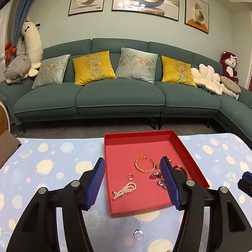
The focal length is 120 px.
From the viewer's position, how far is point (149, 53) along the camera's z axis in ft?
3.813

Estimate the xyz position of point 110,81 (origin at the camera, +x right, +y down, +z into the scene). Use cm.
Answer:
(-14.7, -41.4, 106.3)

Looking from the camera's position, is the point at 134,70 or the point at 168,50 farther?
the point at 168,50

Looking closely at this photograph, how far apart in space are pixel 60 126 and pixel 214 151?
4.274ft

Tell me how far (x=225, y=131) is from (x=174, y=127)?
2.586ft

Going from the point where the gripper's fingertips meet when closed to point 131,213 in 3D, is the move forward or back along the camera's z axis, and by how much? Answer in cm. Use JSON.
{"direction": "forward", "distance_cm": 6.6}

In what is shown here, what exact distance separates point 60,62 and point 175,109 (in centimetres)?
127.4

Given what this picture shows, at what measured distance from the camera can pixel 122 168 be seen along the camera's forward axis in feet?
1.053

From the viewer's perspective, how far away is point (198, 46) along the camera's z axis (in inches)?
52.20

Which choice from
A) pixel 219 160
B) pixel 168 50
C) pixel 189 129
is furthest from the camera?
pixel 168 50

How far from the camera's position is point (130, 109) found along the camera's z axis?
2.981ft

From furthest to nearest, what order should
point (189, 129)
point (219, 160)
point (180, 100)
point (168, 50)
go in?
point (168, 50) > point (189, 129) > point (180, 100) > point (219, 160)

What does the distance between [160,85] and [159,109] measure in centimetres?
30.6

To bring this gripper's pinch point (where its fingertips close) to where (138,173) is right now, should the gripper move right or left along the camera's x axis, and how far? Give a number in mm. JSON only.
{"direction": "right", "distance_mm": 24}

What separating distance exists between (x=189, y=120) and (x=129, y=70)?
3.018ft

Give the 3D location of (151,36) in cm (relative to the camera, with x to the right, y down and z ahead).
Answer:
(32.8, -121.6, 126.7)

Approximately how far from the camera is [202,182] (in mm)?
241

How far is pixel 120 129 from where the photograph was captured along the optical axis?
1135 millimetres

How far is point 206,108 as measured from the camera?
0.965 metres

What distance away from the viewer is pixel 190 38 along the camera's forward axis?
4.139 ft

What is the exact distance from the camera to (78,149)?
14.62 inches

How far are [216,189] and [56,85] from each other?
1.365m

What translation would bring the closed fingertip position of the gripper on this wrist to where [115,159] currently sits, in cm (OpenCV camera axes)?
(-4.1, 5.9, 21.9)

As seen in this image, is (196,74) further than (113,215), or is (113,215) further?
(196,74)

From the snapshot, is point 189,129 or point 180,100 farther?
point 189,129

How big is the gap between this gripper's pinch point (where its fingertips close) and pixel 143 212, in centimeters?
16.1

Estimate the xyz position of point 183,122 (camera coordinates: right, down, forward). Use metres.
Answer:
(0.664, -0.050, 1.291)
